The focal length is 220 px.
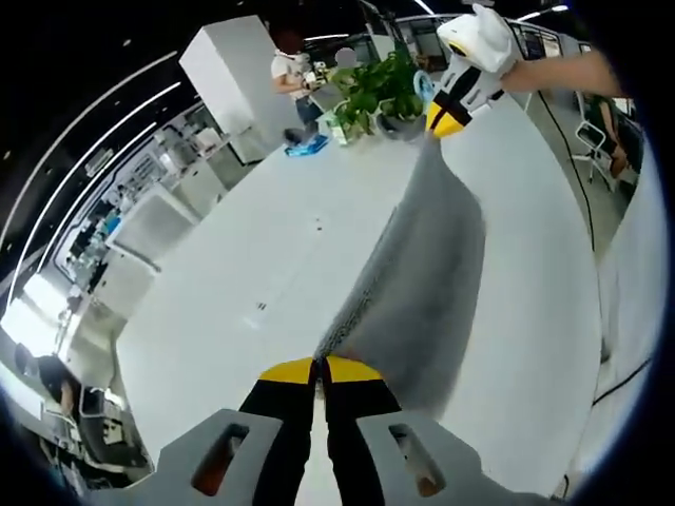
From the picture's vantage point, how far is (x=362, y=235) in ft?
1.361

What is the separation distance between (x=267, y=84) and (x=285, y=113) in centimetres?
57.2

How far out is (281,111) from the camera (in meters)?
2.833

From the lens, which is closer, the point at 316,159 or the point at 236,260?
the point at 236,260

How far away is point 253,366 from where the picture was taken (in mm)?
317

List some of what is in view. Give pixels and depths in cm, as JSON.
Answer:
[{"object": "white counter", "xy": [253, 264], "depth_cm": 48.2}]

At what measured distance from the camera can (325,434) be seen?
21.5 cm

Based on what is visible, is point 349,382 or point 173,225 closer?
point 349,382

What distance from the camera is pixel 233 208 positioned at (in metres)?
0.730

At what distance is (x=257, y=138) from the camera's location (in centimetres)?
288.0

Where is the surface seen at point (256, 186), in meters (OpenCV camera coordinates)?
(-0.267, -0.263, 0.779)

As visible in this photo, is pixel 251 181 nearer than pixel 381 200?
No

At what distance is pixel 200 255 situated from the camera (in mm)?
611

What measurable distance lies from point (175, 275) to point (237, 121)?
320.3cm

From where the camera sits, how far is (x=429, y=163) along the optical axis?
0.708 ft

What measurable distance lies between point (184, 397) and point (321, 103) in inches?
63.98

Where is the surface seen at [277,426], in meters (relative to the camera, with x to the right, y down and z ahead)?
(-0.015, 0.052, 0.052)

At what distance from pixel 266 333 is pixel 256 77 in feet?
11.529
